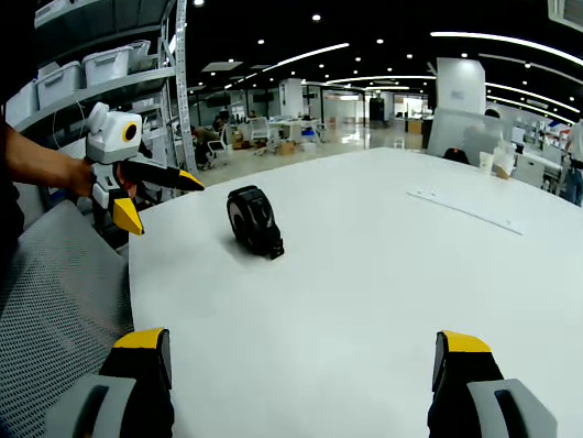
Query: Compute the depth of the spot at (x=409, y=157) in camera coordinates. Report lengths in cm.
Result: 85.5 cm
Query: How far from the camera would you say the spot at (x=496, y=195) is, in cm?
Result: 46.7 cm
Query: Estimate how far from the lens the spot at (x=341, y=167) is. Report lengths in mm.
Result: 715 mm
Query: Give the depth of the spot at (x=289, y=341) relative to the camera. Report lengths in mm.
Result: 188 mm
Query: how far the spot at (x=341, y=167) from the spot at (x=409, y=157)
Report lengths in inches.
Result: 14.6 in
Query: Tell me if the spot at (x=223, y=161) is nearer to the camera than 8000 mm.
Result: Yes
